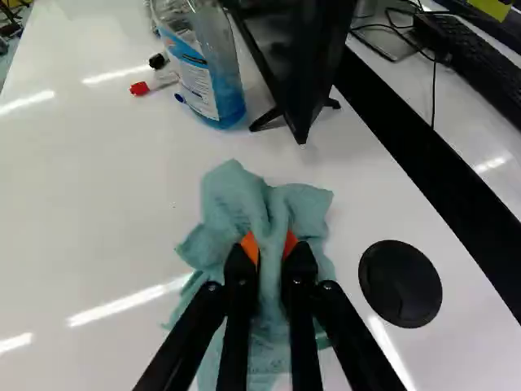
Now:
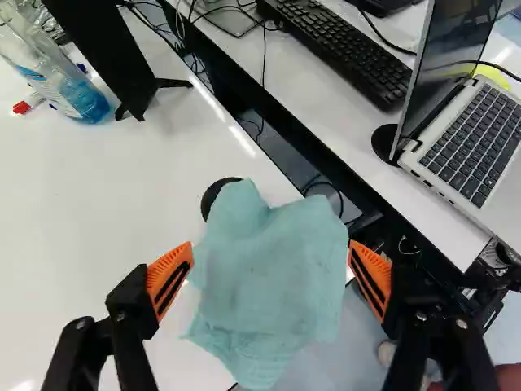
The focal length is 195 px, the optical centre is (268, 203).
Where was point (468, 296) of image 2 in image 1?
out of view
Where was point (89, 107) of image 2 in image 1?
[231, 110]
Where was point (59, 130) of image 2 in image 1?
[181, 127]
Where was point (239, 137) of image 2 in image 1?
[405, 186]
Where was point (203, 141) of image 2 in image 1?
[358, 181]
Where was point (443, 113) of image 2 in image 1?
out of view
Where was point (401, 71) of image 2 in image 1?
out of view
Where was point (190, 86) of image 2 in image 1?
[338, 108]
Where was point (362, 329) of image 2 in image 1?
out of view
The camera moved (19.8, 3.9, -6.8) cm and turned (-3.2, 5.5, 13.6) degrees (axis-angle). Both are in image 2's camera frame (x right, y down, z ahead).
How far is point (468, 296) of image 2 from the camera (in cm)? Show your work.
Match in image 1: out of view, so can't triangulate
Depth ≈ 77.5 cm
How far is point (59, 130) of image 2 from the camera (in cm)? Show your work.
Match in image 1: (181, 127)
Lens distortion: too large to triangulate
Depth ≈ 35.0 cm
